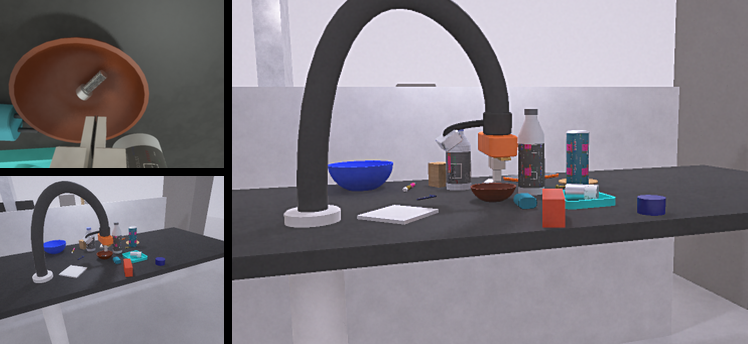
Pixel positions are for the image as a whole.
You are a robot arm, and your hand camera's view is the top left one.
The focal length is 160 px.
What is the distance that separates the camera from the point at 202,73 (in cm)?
14.1

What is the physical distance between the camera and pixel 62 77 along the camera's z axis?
0.429 feet

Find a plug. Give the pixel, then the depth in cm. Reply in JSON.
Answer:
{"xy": [0, 122], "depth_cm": 13.3}

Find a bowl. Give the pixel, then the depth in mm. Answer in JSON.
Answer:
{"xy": [59, 79], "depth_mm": 132}

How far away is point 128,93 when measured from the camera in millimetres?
132

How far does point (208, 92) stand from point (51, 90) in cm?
14.4

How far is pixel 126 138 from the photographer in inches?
7.23

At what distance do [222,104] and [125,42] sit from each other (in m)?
0.123

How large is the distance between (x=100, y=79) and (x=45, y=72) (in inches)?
1.65

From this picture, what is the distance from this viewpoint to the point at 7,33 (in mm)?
111

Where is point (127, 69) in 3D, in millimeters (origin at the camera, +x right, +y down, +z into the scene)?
(11, -10, 117)

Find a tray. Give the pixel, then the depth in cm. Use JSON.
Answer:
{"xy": [13, 159], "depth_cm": 18.1}

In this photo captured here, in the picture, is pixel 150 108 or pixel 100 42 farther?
pixel 150 108

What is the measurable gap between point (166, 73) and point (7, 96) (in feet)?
0.463

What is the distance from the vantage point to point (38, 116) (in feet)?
0.425

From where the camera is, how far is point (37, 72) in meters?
0.117

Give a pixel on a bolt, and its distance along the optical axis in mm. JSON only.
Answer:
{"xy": [90, 85], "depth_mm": 126}

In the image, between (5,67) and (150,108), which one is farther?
(150,108)

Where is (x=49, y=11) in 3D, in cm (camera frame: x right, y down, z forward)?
(-4.1, -4.7, 10.5)

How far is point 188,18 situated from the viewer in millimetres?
112
